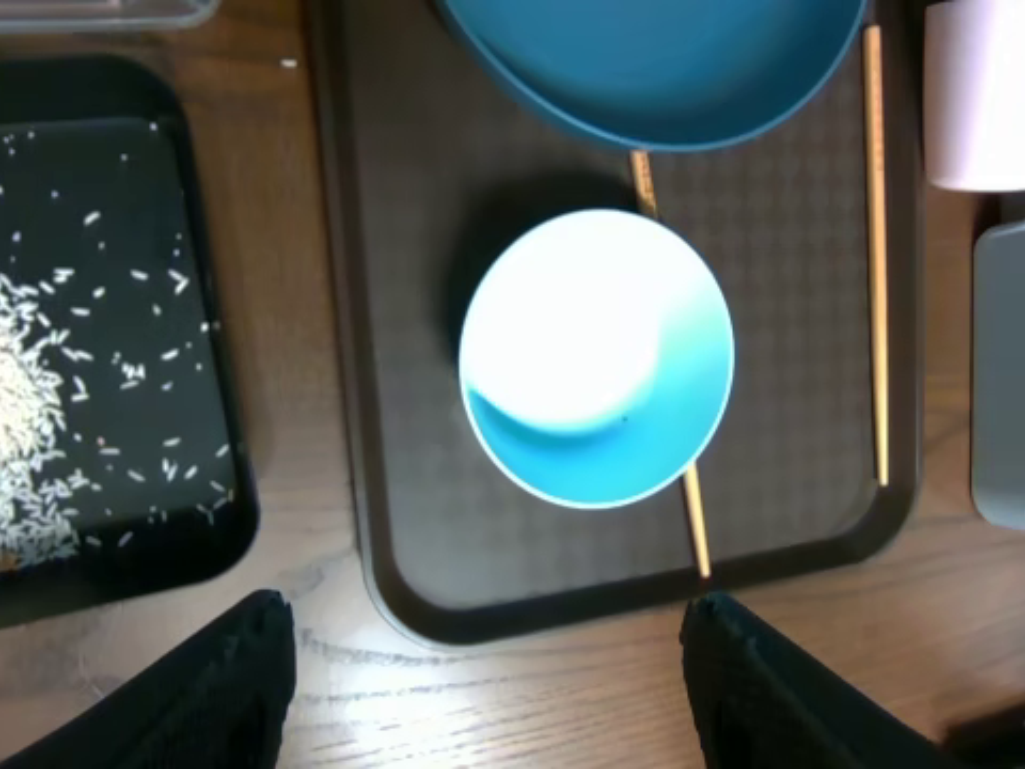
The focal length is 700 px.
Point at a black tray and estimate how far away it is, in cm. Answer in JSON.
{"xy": [144, 537], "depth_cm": 28.2}
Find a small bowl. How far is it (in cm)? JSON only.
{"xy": [594, 355], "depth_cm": 32.5}
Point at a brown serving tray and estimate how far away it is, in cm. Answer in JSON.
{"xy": [793, 503], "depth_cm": 36.8}
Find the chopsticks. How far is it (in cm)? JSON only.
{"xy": [876, 257], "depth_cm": 36.7}
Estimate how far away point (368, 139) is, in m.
0.293
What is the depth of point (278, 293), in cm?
29.0
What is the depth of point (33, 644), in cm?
27.6
